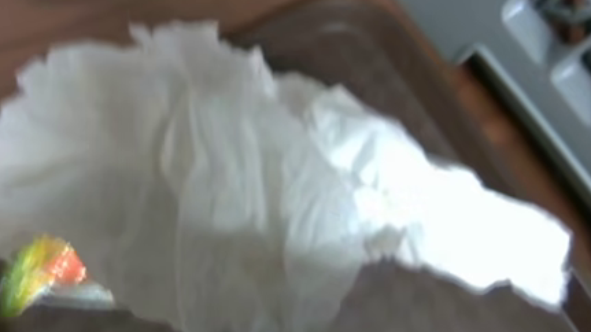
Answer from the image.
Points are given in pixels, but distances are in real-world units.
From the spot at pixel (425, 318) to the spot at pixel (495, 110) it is 5in.
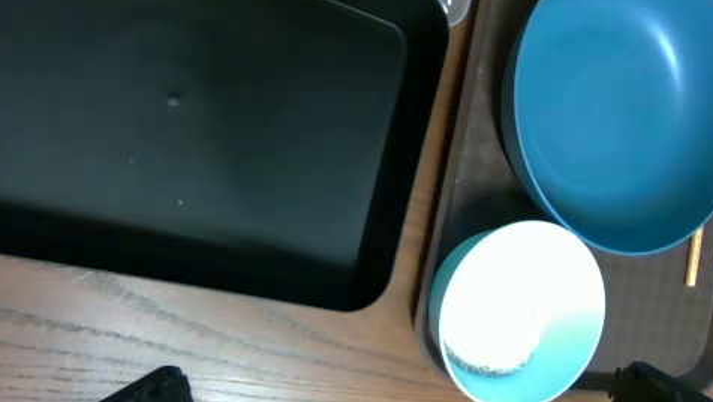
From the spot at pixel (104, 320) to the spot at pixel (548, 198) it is 11in.
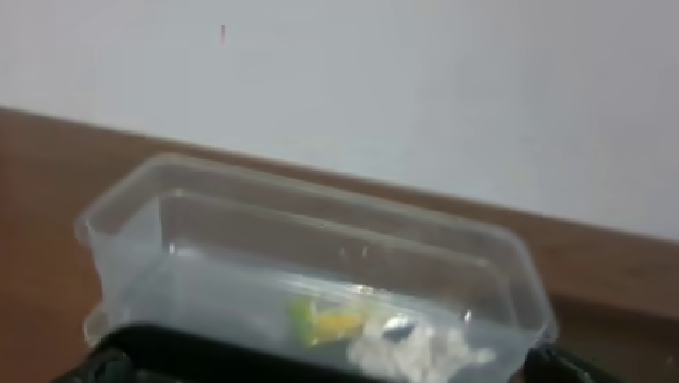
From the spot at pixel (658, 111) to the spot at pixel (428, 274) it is 16in.
